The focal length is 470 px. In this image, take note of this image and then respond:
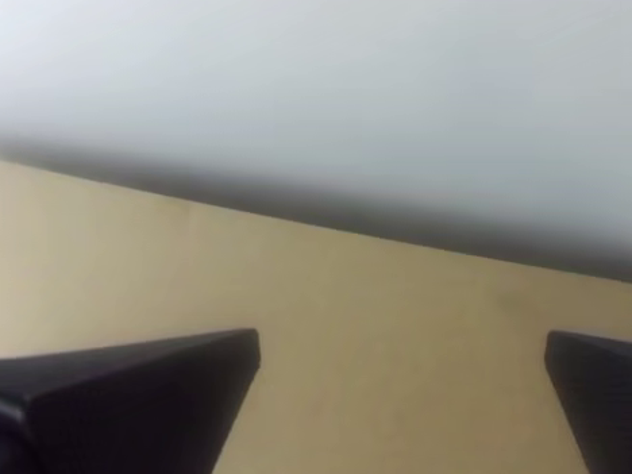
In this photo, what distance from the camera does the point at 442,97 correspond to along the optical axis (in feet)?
1.230

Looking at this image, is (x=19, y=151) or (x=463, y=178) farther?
(x=19, y=151)

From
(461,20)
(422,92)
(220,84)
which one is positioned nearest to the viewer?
(461,20)

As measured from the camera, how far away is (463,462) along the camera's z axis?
255 millimetres

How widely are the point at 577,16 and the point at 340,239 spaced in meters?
0.261

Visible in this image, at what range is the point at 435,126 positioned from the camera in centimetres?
39.8

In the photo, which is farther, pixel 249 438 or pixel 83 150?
pixel 83 150

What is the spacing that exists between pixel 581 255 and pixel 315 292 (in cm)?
31.1

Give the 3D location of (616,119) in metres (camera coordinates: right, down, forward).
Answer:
(0.255, -0.103, 0.329)

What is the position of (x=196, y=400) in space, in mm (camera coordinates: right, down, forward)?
(-24, 30, 82)

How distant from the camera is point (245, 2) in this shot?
36.2 cm

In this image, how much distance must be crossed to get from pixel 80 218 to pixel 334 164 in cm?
26.3

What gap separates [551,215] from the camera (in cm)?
42.9

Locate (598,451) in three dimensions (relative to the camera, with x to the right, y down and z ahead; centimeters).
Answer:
(5.4, 4.4, 7.2)

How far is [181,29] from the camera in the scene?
0.400 metres

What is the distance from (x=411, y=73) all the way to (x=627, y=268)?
1.110 ft

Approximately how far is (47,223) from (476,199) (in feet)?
1.423

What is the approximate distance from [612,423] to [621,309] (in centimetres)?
31.2

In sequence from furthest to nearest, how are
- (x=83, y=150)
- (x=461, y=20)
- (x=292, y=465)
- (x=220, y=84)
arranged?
(x=83, y=150), (x=220, y=84), (x=461, y=20), (x=292, y=465)

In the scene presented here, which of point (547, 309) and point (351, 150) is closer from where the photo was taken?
point (547, 309)

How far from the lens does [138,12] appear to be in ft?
1.308

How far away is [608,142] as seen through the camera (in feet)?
1.140

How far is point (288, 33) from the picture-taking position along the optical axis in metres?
0.373
